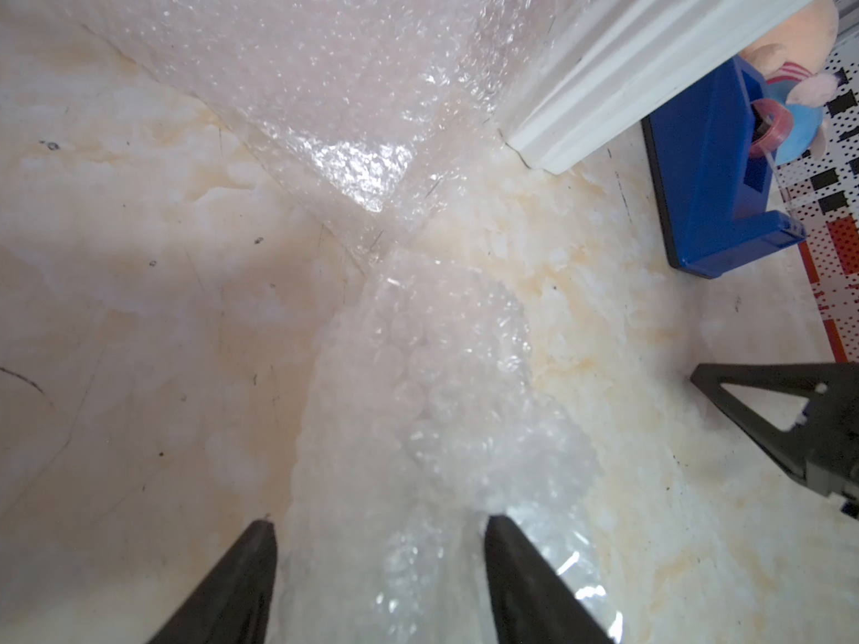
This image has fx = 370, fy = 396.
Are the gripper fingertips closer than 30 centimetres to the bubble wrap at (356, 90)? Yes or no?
Yes
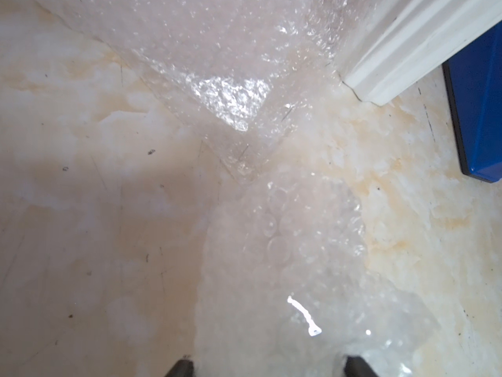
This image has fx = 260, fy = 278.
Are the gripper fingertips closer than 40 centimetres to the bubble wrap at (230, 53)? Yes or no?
Yes
